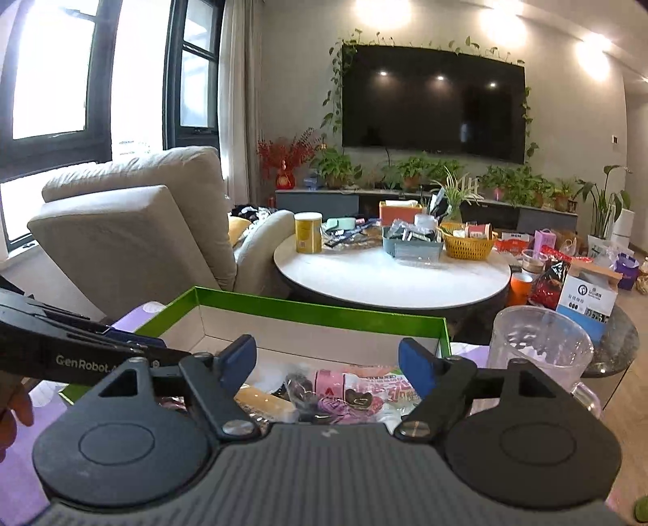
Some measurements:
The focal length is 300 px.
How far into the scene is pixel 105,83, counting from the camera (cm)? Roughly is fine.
Somewhere near 95 centimeters.

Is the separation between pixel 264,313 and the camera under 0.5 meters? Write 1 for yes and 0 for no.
1

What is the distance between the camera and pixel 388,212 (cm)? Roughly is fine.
It's about 117 centimeters away.

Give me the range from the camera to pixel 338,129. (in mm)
That's 2282 millimeters.

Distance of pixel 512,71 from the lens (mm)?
Maybe 1764 millimeters.

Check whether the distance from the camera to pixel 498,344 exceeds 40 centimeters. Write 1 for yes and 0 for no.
0

